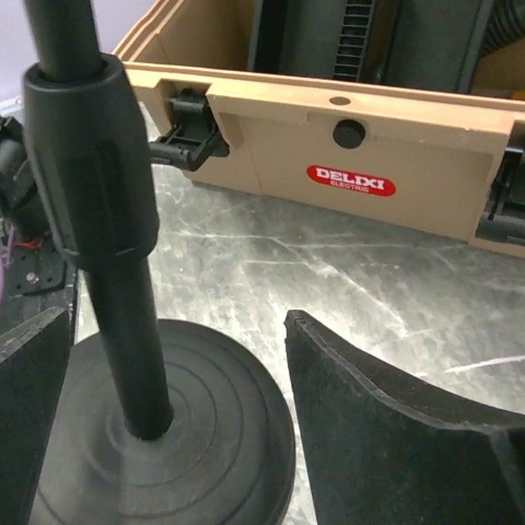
Q: What left-right shift would put the TCP in line with the round-base stand near (209, 476)? Measure in cm. Round it.
A: right: 1
